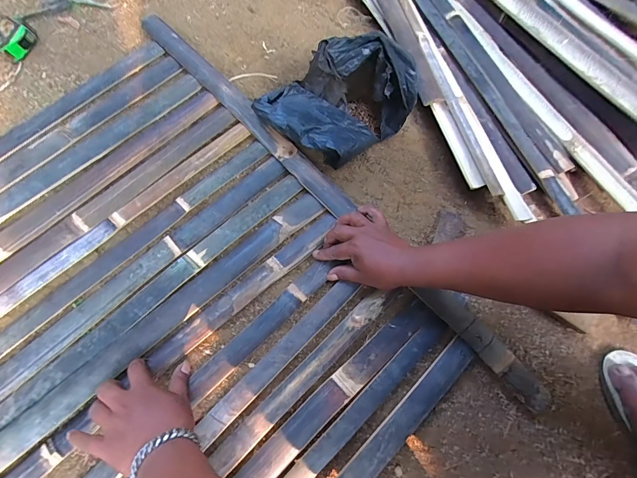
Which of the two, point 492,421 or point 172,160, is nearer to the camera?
point 492,421

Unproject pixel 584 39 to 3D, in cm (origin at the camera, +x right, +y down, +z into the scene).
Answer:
(52.5, -39.4, 66.3)

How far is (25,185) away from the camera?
553mm

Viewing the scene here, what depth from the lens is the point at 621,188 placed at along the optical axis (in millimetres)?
593

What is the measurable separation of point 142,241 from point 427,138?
527mm

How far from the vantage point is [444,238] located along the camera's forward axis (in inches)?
21.13

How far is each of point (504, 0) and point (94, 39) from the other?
863mm

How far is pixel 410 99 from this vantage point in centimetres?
54.6

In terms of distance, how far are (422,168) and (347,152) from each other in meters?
0.154

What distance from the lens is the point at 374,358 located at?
486 mm

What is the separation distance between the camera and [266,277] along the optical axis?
51.7cm

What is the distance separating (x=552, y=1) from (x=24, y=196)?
1.072 metres

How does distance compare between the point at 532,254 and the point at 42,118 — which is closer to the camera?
the point at 532,254

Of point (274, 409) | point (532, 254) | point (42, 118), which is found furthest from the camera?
point (42, 118)

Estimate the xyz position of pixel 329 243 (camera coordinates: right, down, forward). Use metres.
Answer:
(0.017, 0.007, 0.520)

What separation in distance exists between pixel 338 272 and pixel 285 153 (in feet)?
0.748

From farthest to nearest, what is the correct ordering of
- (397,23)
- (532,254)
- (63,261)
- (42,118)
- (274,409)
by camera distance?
1. (397,23)
2. (42,118)
3. (63,261)
4. (274,409)
5. (532,254)

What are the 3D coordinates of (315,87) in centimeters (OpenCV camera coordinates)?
(-0.6, -26.3, 58.5)

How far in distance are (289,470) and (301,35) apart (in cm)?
77.6

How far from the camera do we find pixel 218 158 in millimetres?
595

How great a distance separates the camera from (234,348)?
48.5 cm

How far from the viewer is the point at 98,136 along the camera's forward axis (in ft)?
1.958

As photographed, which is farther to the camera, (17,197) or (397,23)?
(397,23)
